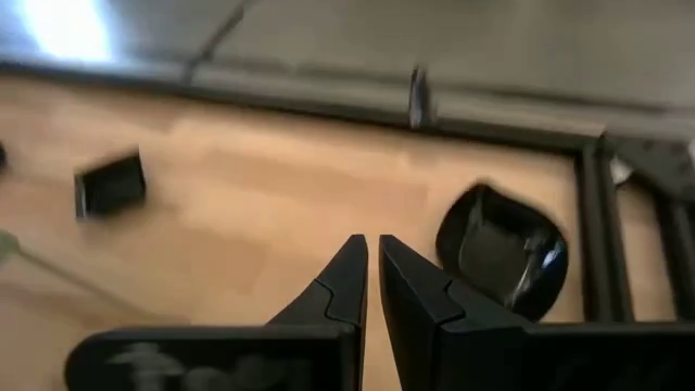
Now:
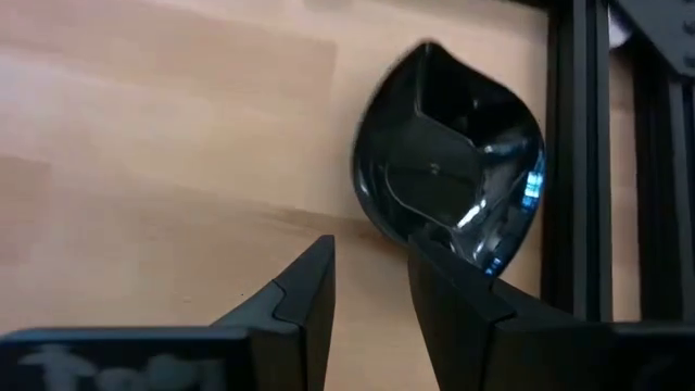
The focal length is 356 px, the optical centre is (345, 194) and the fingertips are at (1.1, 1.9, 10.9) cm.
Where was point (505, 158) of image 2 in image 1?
[532, 251]
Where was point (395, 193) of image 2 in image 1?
[463, 266]
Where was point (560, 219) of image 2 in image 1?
[592, 295]
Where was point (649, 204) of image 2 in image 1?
[678, 293]
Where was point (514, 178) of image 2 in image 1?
[538, 264]
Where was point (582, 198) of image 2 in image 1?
[606, 279]
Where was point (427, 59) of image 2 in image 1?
[482, 193]
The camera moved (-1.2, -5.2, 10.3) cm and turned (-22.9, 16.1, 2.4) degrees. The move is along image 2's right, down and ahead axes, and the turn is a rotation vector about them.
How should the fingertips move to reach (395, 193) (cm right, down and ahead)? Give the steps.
Same point in image 1: (463, 266)
Lens distortion: small
With the camera's turn undone = (463, 266) rotated by (22.9, -16.1, -2.4) degrees = (358, 118)
Disparity in y = 118 − 193 = -75 px
Pixels from centre = 118 − 194 = -76 px
Depth = (focal length × move down − pixels from centre × move ahead) / disparity = (356 × (-5.2) − (-76) × 10.3) / (-75) = (-1851.2 − (-782.8)) / (-75) = -1068.4 / (-75) = 14.2 cm
Right of the camera = (x − centre x) × depth / focal length = (395 − 345) × 14.2 / 356 = 2.0 cm
Down from the camera = (y − centre y) × depth / focal length = (193 − 194) × 14.2 / 356 = 0.0 cm
Offset = (right, down, depth) − fingertips = (2.0, 0.0, 14.2) − (1.1, 1.9, 10.9) = (0.9, -1.9, 3.3) cm
If I closed now, would that point be between the fingertips? no
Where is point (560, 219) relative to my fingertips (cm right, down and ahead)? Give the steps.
Same point in image 1: (592, 295)
Lens distortion: small
With the camera's turn undone = (592, 295) rotated by (22.9, -16.1, -2.4) degrees = (461, 139)
Disparity in x = 461 − 560 = -99 px
Pixels from centre = 461 − 345 = 116 px
Depth = (focal length × move right − pixels from centre × move ahead) / disparity = (356 × (-1.2) − 116 × 10.3) / (-99) = (-427.2 − 1194.8) / (-99) = -1622 / (-99) = 16.4 cm
Right of the camera = (x − centre x) × depth / focal length = (560 − 345) × 16.4 / 356 = 9.9 cm
Down from the camera = (y − centre y) × depth / focal length = (219 − 194) × 16.4 / 356 = 1.2 cm
Offset = (right, down, depth) − fingertips = (9.9, 1.2, 16.4) − (1.1, 1.9, 10.9) = (8.8, -0.7, 5.5) cm
If I closed now, would that point be between the fingertips? no
